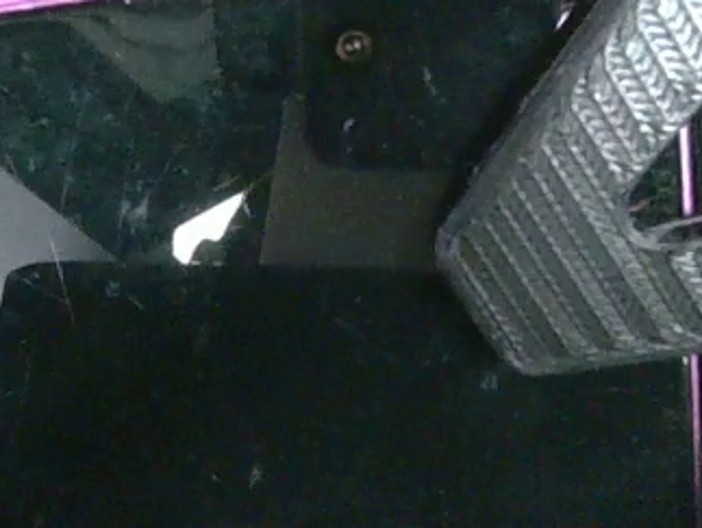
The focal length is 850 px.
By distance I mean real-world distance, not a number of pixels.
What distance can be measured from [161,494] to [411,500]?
0.96 inches

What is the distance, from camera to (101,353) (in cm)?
8.0

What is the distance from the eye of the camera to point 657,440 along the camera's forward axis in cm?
8.0

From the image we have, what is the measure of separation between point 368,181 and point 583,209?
0.02m

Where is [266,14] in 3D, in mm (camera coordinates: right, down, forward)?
(-7, -21, 72)

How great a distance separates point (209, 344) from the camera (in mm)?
80

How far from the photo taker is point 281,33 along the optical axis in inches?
2.85

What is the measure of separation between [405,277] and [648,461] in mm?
29

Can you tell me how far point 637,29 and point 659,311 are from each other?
0.075 ft

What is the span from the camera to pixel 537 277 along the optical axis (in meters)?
0.07

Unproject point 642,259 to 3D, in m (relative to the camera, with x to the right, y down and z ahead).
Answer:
(0.024, 0.000, 0.069)

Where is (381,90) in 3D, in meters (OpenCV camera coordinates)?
(0.003, -0.015, 0.074)

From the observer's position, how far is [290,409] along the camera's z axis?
81mm

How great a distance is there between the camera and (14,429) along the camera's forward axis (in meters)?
0.08

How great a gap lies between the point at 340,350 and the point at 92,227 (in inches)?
1.00

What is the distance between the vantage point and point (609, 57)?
0.212 ft

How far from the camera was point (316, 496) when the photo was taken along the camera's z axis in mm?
83
